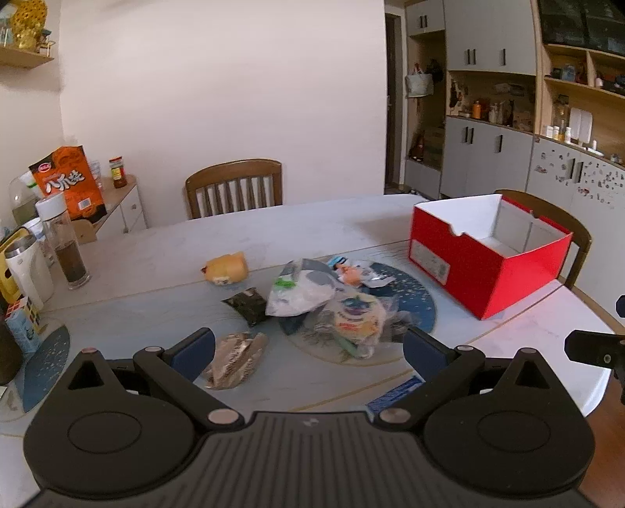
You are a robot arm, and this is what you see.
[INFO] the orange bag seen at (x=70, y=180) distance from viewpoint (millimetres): 582
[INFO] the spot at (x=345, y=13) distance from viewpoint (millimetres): 1038
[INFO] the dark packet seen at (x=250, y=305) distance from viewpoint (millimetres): 397
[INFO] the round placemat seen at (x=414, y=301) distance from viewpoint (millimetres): 418
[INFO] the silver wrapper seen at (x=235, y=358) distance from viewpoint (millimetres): 292
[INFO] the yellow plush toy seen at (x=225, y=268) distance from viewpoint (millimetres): 452
